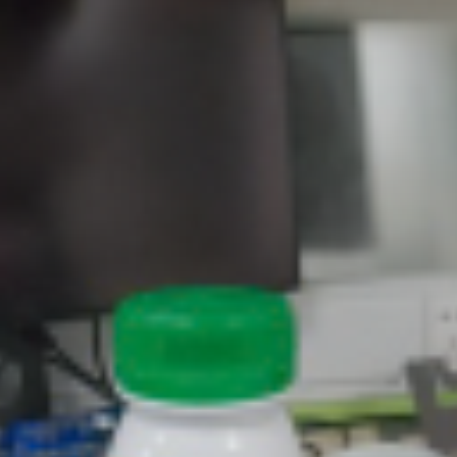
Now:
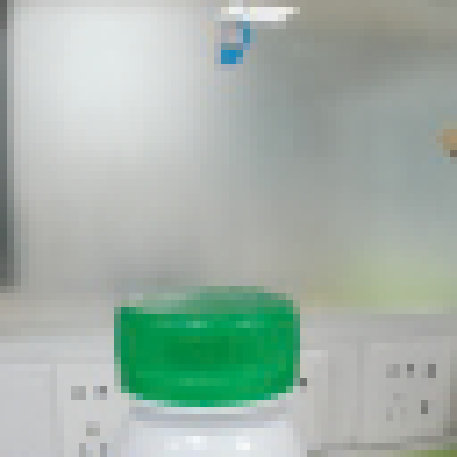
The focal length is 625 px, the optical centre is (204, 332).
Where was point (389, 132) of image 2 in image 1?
out of view
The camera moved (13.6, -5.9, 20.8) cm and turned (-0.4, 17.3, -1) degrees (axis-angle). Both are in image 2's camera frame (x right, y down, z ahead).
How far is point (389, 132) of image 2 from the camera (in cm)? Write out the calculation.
Same point in image 1: out of view, so can't triangulate
Depth by eye ~ 46.9 cm
